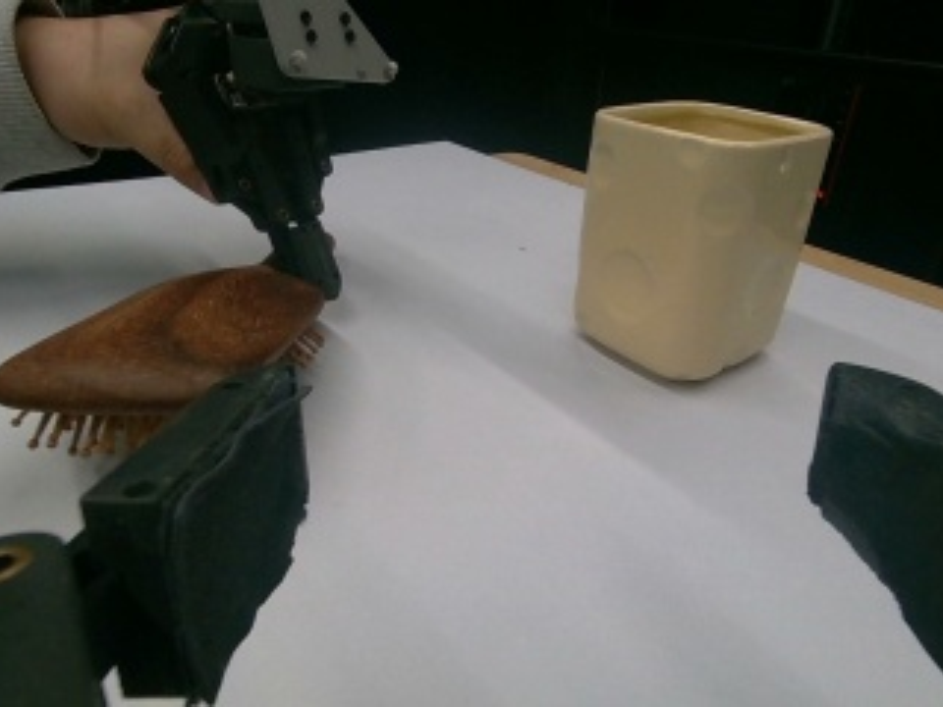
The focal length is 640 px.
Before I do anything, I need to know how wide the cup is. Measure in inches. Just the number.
3.8

